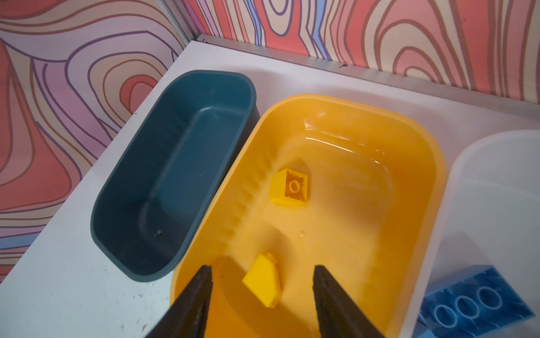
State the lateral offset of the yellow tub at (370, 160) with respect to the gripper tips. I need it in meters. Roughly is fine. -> Looks like 0.13 m to the right.
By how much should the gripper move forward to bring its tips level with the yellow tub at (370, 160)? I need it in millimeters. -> 131 mm from the fingertips.
